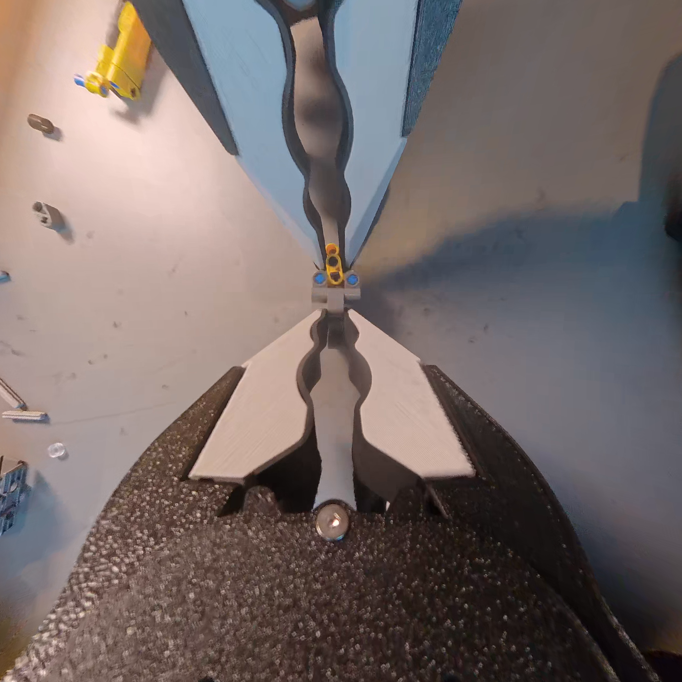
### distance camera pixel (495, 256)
Maybe 156 mm.

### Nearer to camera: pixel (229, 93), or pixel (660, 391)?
That would be pixel (229, 93).

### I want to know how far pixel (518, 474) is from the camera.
Somewhere near 64 mm.

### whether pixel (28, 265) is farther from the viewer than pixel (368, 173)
yes

